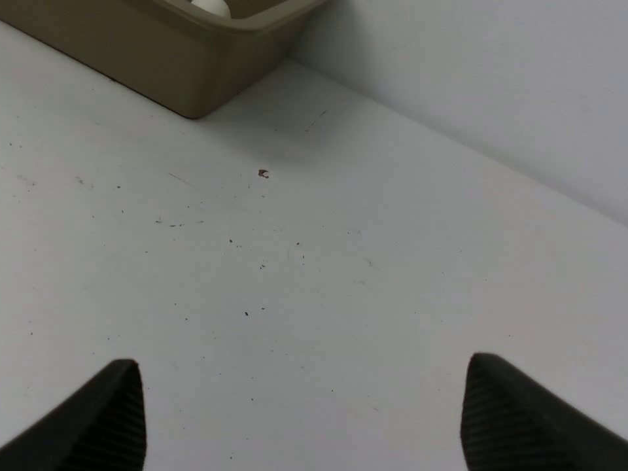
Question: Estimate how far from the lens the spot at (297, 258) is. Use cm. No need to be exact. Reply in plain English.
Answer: The spot at (297, 258) appears at a camera distance of 37 cm.

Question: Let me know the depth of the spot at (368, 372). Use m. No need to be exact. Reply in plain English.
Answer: From the viewpoint of this photo, the spot at (368, 372) is 0.32 m away.

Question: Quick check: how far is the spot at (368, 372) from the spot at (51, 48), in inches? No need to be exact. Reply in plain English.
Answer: The 3D distance between the spot at (368, 372) and the spot at (51, 48) comes to 14 in.

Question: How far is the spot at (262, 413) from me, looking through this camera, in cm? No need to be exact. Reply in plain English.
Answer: Measured from the camera, the spot at (262, 413) is 27 cm away.

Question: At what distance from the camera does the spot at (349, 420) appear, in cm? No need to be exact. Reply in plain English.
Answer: The spot at (349, 420) appears at a camera distance of 29 cm.

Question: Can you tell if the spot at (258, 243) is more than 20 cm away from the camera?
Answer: Yes.

